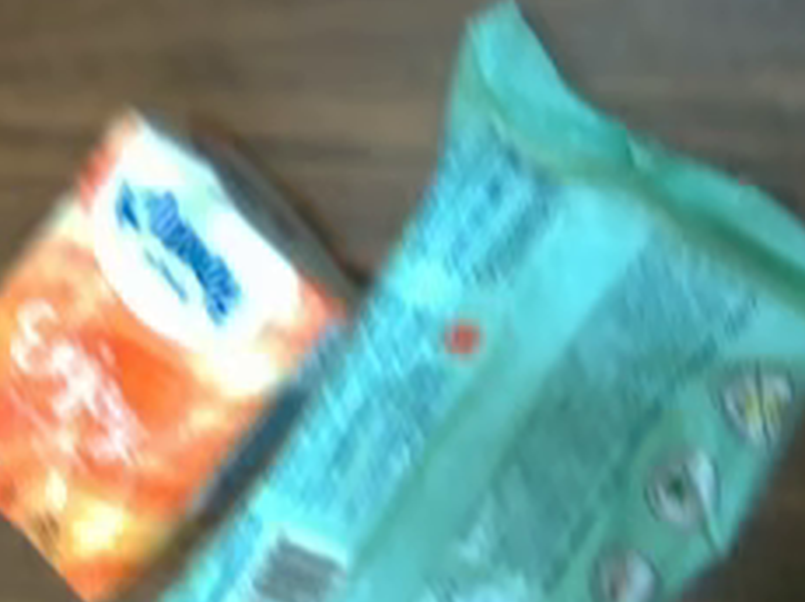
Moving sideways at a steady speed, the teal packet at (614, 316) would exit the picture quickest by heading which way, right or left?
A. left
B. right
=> B
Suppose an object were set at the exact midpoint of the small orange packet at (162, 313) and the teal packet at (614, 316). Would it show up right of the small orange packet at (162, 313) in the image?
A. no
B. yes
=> B
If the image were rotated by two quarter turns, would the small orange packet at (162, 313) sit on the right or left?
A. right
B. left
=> A
